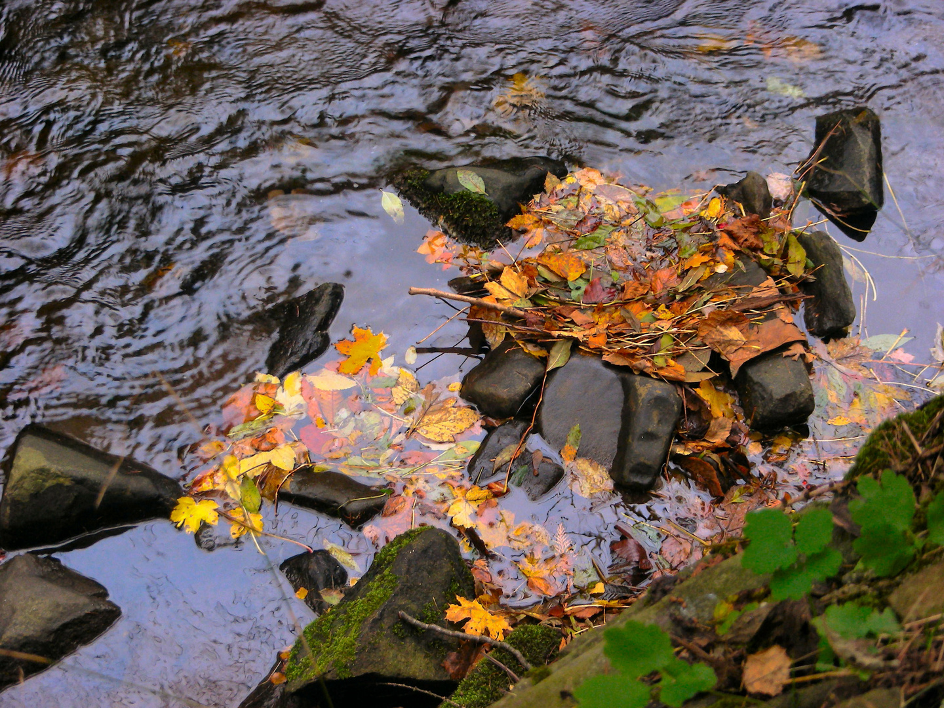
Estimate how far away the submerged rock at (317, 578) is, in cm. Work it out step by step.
Edge pixels: (284, 560), (327, 609)
Physical size: about 30.8 cm
Size in pixels = sqrt((327 - 284)^2 + (609 - 560)^2) = 65 px
Focal length: about 580 px
Depth = focal length * physical size / size in pixels = 580 * 30.8 / 65 = 274.8 cm
